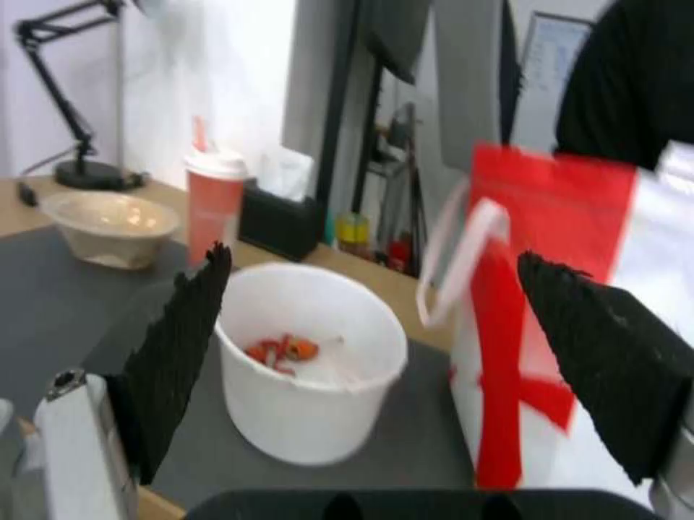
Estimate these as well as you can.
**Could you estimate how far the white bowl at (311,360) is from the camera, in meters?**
Approximately 0.516 meters.

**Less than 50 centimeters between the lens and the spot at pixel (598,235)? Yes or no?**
Yes.

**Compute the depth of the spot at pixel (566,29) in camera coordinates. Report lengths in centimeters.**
Approximately 230.6 centimeters.

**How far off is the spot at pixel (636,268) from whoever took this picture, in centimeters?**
Approximately 26.1 centimeters.

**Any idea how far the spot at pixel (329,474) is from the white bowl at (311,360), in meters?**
Approximately 0.159 meters.

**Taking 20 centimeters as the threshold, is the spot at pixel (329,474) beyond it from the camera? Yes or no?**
Yes.

